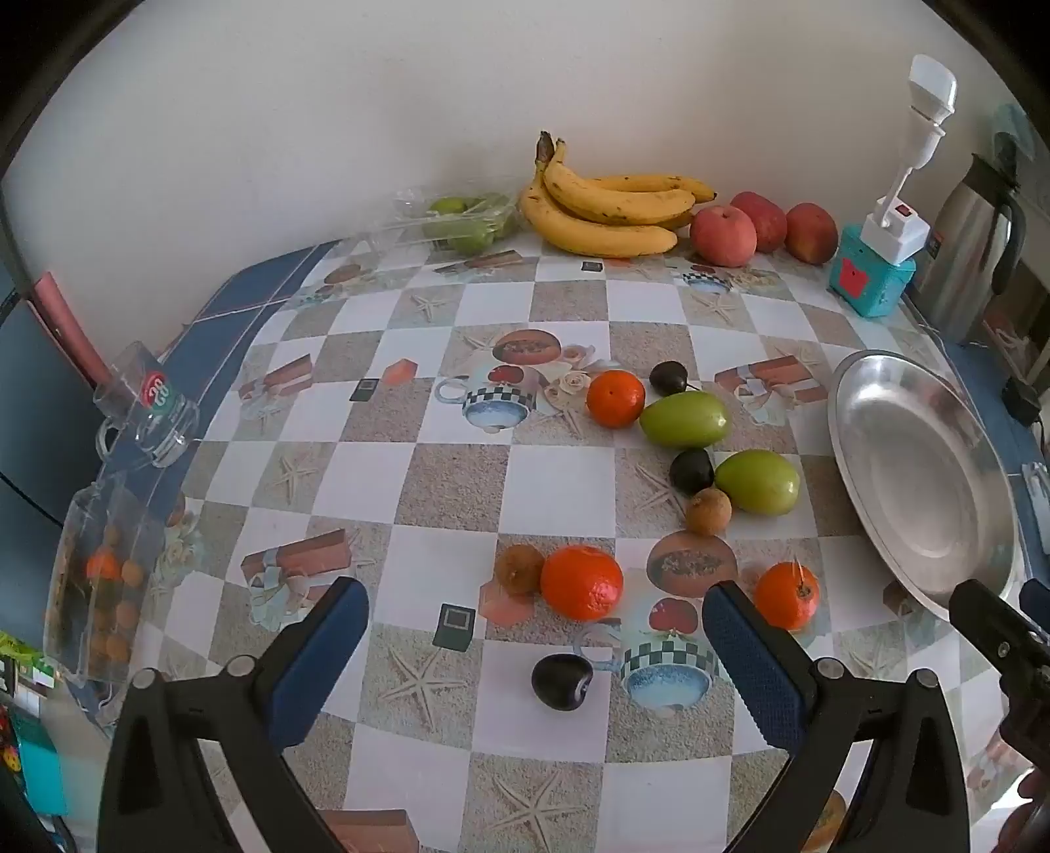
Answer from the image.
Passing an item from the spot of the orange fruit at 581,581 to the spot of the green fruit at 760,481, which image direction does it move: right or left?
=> right
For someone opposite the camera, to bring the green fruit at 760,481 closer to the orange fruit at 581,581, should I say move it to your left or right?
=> right
